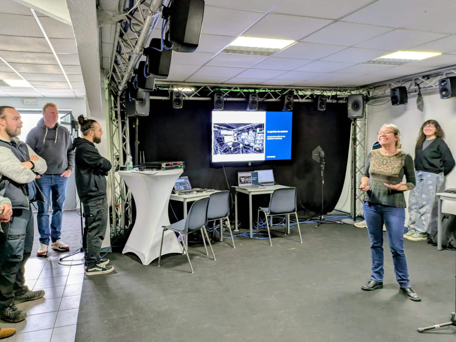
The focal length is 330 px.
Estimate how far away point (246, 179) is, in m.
5.534
